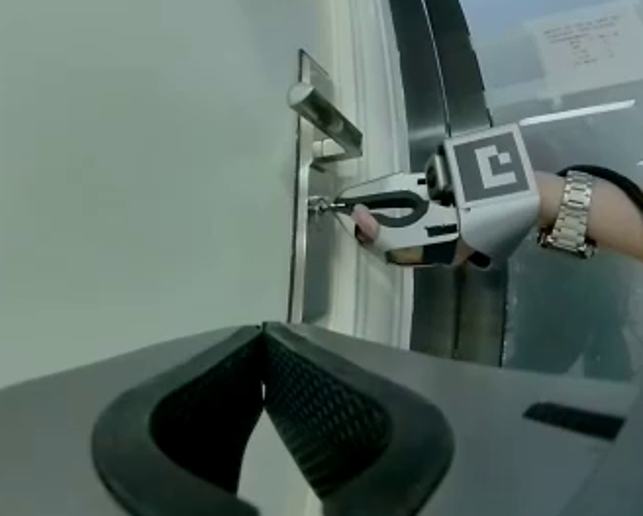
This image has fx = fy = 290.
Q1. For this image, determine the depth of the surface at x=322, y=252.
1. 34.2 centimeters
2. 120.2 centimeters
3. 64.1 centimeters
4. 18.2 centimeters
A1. 1.

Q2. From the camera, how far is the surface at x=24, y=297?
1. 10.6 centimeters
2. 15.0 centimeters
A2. 1.

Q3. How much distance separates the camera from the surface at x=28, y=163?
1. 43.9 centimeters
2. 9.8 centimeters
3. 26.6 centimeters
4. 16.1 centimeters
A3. 2.

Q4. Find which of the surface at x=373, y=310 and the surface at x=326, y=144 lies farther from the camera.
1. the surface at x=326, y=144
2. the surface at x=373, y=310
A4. 2.

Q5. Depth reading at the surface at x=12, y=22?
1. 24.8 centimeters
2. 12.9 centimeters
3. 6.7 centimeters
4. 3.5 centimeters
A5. 3.

